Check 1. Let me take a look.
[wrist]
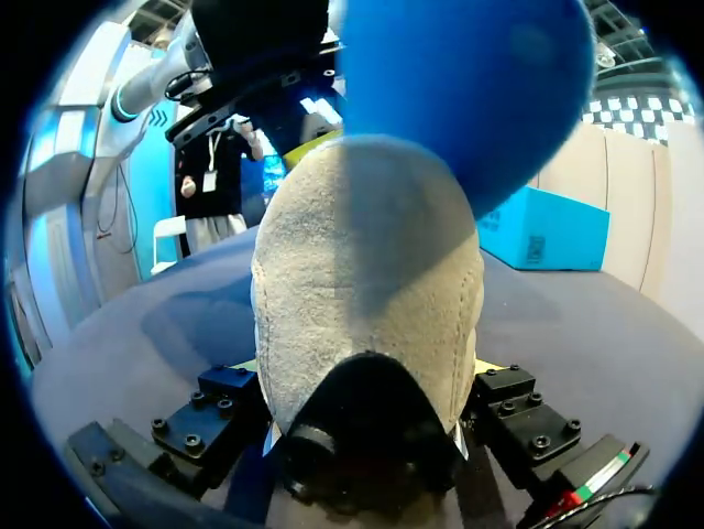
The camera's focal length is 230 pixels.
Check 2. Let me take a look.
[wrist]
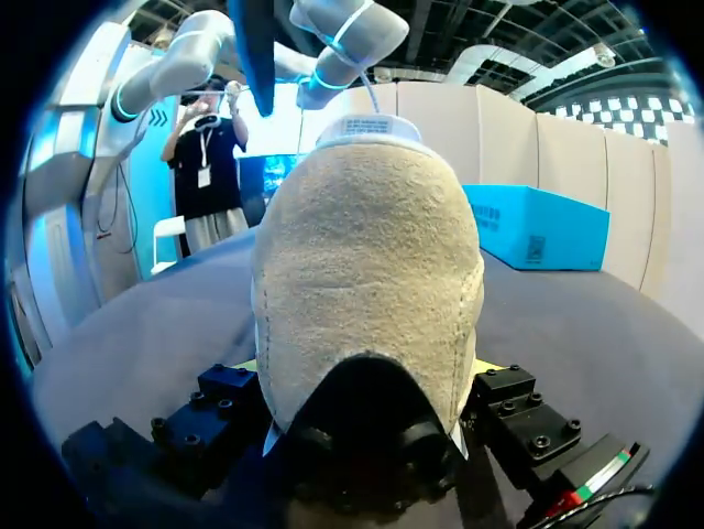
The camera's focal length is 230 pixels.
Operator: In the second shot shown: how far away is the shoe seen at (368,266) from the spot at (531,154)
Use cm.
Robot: 243.1 cm.
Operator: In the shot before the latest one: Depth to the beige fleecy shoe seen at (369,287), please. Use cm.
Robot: 5.9 cm.
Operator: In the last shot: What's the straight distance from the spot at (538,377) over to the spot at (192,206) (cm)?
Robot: 149.1 cm.
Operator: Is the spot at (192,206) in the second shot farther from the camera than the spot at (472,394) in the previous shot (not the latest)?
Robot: Yep.
